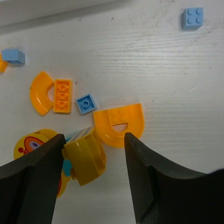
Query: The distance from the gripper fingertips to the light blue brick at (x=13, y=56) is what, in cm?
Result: 11.0 centimetres
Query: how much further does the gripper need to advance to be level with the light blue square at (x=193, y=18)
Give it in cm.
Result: 9.6 centimetres
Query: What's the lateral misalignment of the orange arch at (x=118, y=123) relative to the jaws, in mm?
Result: 23 millimetres to the right
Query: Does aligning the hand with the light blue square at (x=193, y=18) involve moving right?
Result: Yes
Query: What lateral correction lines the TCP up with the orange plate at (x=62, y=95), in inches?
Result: 1.3 inches to the left
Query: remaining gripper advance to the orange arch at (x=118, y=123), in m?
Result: 0.027 metres
